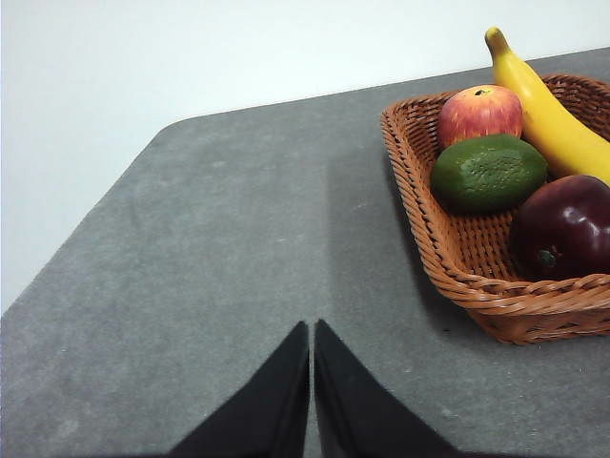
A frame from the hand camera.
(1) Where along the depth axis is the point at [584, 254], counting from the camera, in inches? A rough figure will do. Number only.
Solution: 9
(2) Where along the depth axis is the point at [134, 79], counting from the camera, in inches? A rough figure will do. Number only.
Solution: 27
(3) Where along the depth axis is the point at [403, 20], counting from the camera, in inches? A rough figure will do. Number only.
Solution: 26
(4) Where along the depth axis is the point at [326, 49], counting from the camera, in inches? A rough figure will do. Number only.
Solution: 26
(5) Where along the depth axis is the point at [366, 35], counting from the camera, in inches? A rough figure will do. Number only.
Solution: 26
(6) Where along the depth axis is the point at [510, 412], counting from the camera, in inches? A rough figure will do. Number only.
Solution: 8
